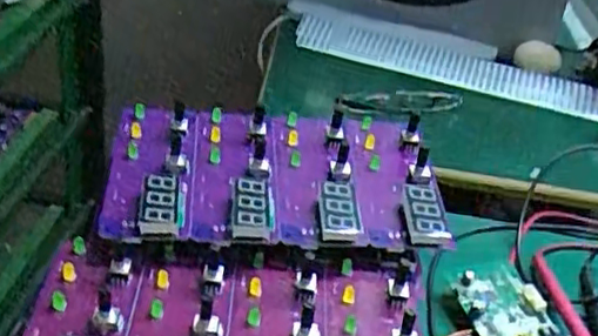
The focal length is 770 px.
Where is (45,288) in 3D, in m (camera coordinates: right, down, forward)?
(-0.128, 0.061, 0.383)

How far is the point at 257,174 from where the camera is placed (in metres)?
0.44

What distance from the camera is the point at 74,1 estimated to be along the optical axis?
85.9 centimetres

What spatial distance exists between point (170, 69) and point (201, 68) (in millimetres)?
76

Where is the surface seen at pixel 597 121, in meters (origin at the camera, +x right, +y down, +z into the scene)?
(0.324, -0.050, 0.844)

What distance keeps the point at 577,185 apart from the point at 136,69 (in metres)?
0.78

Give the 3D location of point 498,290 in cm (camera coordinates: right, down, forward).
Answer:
(13.1, 8.1, 50.6)

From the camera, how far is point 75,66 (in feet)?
2.99

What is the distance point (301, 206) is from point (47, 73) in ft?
1.92

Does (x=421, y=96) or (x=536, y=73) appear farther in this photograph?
(x=536, y=73)

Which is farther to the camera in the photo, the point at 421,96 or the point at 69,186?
the point at 69,186

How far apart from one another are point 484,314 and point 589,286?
0.11m

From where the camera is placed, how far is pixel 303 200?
436mm

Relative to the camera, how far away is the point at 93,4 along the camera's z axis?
0.88 metres

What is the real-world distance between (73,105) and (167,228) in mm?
580

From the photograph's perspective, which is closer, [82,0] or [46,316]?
[46,316]

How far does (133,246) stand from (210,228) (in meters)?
0.04

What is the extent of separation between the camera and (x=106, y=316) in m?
0.36

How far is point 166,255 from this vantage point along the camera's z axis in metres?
0.40

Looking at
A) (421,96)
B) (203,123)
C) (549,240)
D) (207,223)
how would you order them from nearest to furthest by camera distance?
1. (207,223)
2. (203,123)
3. (549,240)
4. (421,96)

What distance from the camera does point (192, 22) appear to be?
1.18 meters

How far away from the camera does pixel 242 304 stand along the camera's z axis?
1.271 feet

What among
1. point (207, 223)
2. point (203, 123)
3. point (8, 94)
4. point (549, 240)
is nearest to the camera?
point (207, 223)
